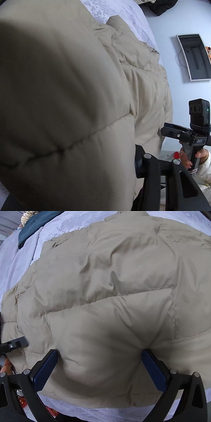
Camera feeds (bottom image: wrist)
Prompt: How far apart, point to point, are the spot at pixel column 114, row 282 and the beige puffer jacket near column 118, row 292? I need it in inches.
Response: about 0.4 in

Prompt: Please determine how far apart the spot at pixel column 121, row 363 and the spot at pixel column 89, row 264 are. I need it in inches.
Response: about 4.2 in

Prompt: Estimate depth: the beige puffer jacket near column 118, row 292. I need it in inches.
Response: about 3.6 in

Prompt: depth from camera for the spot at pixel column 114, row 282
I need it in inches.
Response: about 3.5 in

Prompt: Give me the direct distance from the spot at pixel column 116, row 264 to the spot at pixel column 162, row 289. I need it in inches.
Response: about 1.9 in

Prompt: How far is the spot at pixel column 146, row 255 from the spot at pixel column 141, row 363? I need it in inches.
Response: about 4.6 in

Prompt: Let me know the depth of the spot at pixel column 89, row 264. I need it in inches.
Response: about 3.6 in

